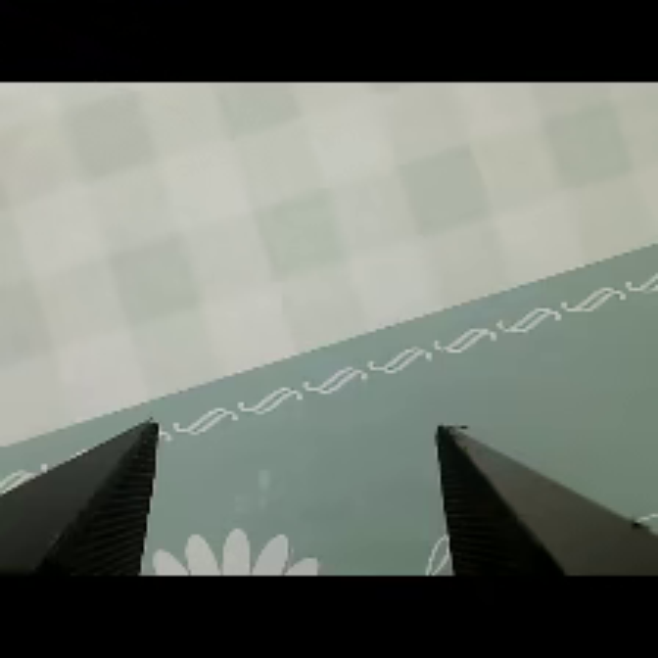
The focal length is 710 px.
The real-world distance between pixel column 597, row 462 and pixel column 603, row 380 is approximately 0.04 m.
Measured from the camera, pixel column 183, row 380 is 0.36 m away.
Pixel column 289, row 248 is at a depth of 0.37 m.
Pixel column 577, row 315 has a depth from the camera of 0.37 m.
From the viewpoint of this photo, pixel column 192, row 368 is 0.36 m away.
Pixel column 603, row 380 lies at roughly 0.37 m from the camera.
